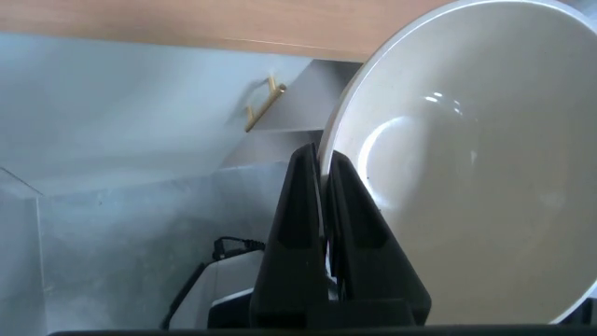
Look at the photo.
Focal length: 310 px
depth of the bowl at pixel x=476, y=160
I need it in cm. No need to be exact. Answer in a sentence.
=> The bowl at pixel x=476, y=160 appears at a camera distance of 16 centimeters.
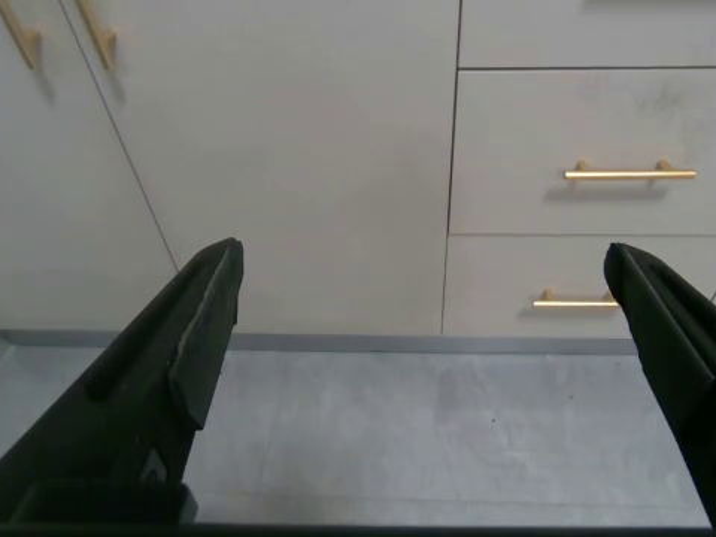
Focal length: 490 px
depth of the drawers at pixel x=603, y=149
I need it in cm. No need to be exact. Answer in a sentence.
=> The drawers at pixel x=603, y=149 appears at a camera distance of 51 centimeters.
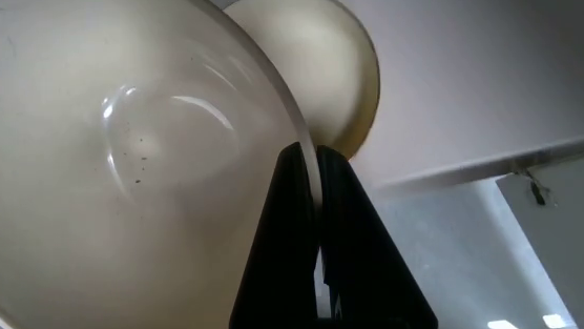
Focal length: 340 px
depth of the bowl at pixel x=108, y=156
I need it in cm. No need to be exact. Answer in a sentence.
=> The bowl at pixel x=108, y=156 appears at a camera distance of 18 centimeters.
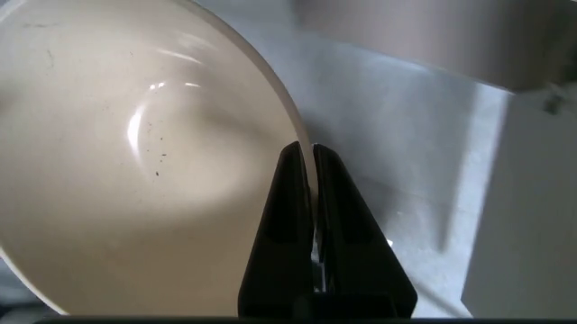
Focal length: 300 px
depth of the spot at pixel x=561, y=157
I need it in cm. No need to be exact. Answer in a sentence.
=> The spot at pixel x=561, y=157 appears at a camera distance of 37 centimeters.
